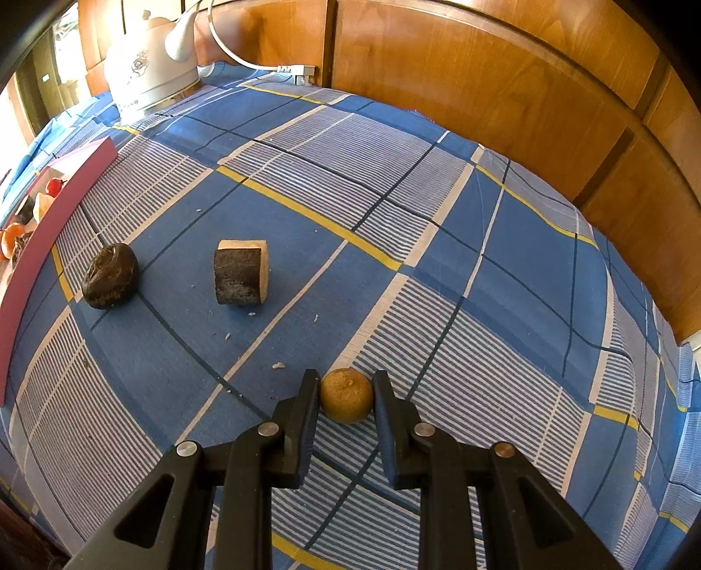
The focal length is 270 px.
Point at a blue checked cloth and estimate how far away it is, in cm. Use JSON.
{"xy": [438, 228], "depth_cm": 17.3}
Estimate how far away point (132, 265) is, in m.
0.123
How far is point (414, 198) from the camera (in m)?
0.183
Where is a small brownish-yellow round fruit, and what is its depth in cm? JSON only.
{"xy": [346, 397], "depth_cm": 10.6}
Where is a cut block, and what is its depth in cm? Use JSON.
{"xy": [241, 272], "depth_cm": 11.4}
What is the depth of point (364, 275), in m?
0.151
